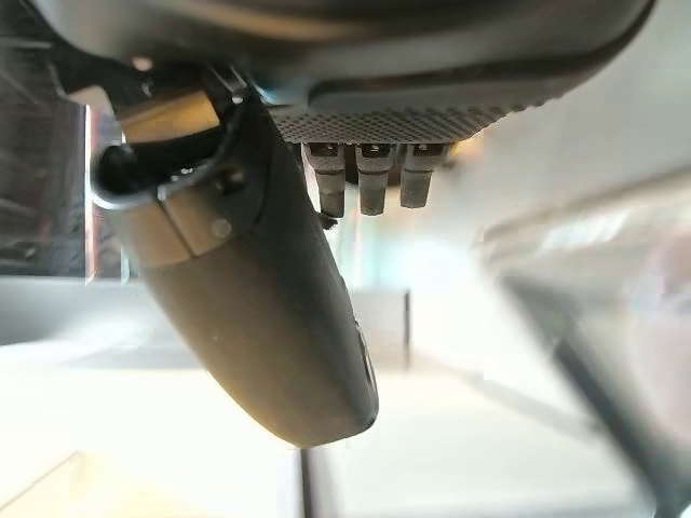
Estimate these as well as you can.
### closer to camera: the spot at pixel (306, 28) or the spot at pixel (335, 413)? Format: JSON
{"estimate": "spot at pixel (306, 28)"}

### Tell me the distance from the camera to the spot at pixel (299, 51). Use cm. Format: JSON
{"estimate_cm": 5.0}

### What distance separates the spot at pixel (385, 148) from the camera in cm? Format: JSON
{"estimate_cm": 10.8}

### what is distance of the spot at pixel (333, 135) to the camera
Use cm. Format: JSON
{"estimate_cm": 8.1}

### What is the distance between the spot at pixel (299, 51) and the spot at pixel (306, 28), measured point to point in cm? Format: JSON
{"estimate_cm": 0.4}

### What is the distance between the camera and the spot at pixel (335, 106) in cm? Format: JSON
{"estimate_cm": 6.3}

